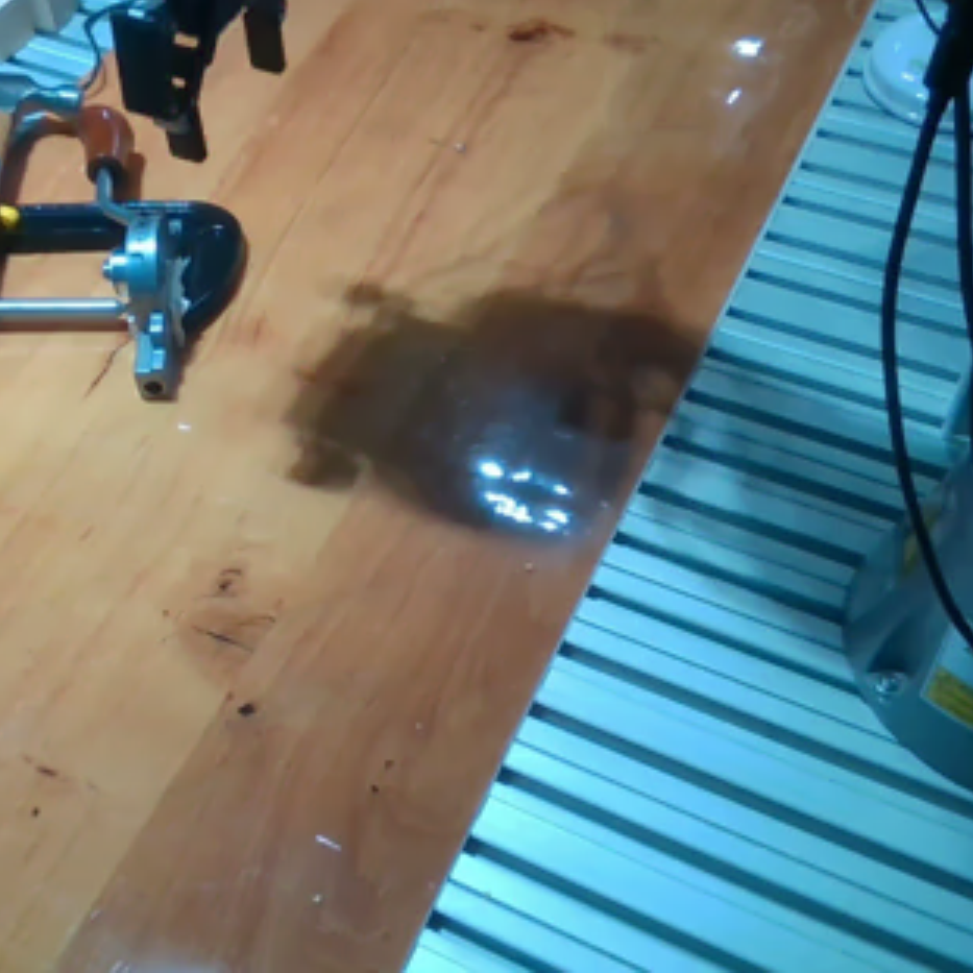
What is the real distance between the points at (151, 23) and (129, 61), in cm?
2.7
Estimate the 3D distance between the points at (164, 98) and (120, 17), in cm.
4.6
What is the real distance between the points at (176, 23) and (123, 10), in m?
0.044
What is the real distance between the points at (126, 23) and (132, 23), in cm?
0.4
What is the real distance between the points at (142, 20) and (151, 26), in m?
0.007
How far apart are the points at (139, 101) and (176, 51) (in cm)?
3.4
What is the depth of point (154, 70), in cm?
73.8
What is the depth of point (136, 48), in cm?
73.6
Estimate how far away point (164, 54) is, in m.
0.737
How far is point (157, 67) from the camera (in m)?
0.737
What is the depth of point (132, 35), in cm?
73.1
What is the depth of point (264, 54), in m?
0.855
